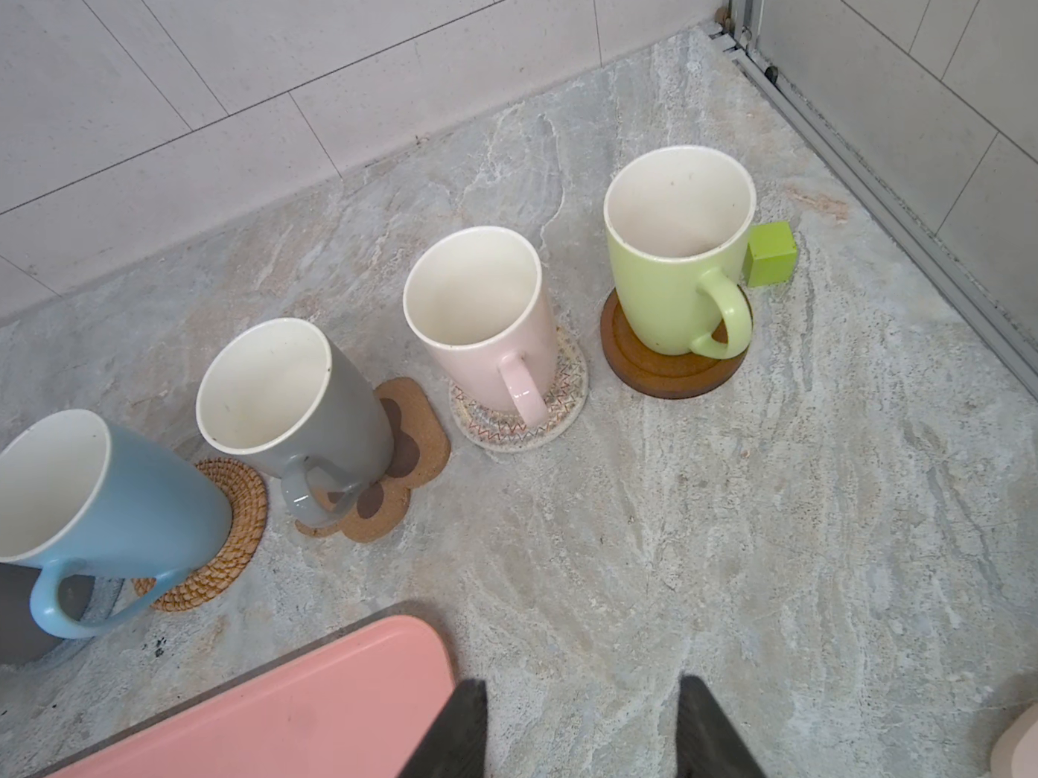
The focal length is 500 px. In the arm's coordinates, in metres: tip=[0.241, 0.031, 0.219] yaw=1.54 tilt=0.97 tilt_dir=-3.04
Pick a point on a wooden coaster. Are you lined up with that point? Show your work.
Wooden coaster: pixel (662, 376)
Where the gripper would land if lowered straight down: (650, 703)
Gap right in the image ≈ 0.021 m
Gap up in the image ≈ 0.189 m
Image right, in the arm's axes = (cos(yaw), sin(yaw)) = (cos(1.54), sin(1.54)) = (0.031, 1.000)
Image up, in the arm's axes = (-sin(yaw), cos(yaw)) = (-1.000, 0.031)
Move = gap right · image right + gap up · image up = 0.021 · (0.031, 1.000) + 0.189 · (-1.000, 0.031) = (-0.188, 0.027) m
Goal = tip + move = (0.241, 0.031) + (-0.188, 0.027) = (0.053, 0.058) m
Length of the move = √((-0.188)² + 0.027²) = 0.190 m
Lined up (within 0.02 m)? 0.190 ≥ 0.02, so no
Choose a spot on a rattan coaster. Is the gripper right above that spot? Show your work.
Rattan coaster: pixel (240, 482)
Where the gripper would land if lowered straight down: (650, 703)
Gap right in the image ≈ -0.300 m
Gap up in the image ≈ 0.138 m
Image right, in the arm's axes = (cos(yaw), sin(yaw)) = (cos(1.54), sin(1.54)) = (0.031, 1.000)
Image up, in the arm's axes = (-sin(yaw), cos(yaw)) = (-1.000, 0.031)
Move = gap right · image right + gap up · image up = -0.300 · (0.031, 1.000) + 0.138 · (-1.000, 0.031) = (-0.147, -0.296) m
Goal = tip + move = (0.241, 0.031) + (-0.147, -0.296) = (0.094, -0.265) m
Length of the move = √((-0.147)² + (-0.296)²) = 0.330 m
Lined up (within 0.02 m)? 0.330 ≥ 0.02, so no
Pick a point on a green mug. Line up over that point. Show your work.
Green mug: pixel (681, 193)
Where the gripper would land if lowered straight down: (650, 703)
Gap right in the image ≈ 0.043 m
Gap up in the image ≈ 0.262 m
Image right, in the arm's axes = (cos(yaw), sin(yaw)) = (cos(1.54), sin(1.54)) = (0.031, 1.000)
Image up, in the arm's axes = (-sin(yaw), cos(yaw)) = (-1.000, 0.031)
Move = gap right · image right + gap up · image up = 0.043 · (0.031, 1.000) + 0.262 · (-1.000, 0.031) = (-0.261, 0.051) m
Goal = tip + move = (0.241, 0.031) + (-0.261, 0.051) = (-0.020, 0.082) m
Length of the move = √((-0.261)² + 0.051²) = 0.266 m
Lined up to begin with (within 0.02 m)? 0.266 ≥ 0.02, so no
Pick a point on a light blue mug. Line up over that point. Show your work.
Light blue mug: pixel (91, 503)
Where the gripper would land if lowered straight down: (650, 703)
Gap right in the image ≈ -0.283 m
Gap up in the image ≈ 0.087 m
Image right, in the arm's axes = (cos(yaw), sin(yaw)) = (cos(1.54), sin(1.54)) = (0.031, 1.000)
Image up, in the arm's axes = (-sin(yaw), cos(yaw)) = (-1.000, 0.031)
Move = gap right · image right + gap up · image up = -0.283 · (0.031, 1.000) + 0.087 · (-1.000, 0.031) = (-0.096, -0.280) m
Goal = tip + move = (0.241, 0.031) + (-0.096, -0.280) = (0.145, -0.249) m
Length of the move = √((-0.096)² + (-0.280)²) = 0.296 m
Lined up to begin with (within 0.02 m)? 0.296 ≥ 0.02, so no
